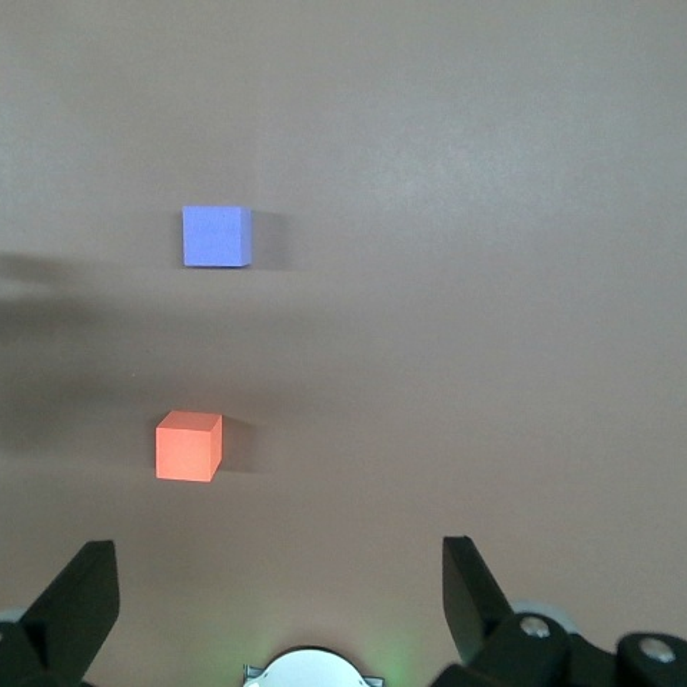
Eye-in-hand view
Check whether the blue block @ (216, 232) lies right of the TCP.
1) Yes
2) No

2

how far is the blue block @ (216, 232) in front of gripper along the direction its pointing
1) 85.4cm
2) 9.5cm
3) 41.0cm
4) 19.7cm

3

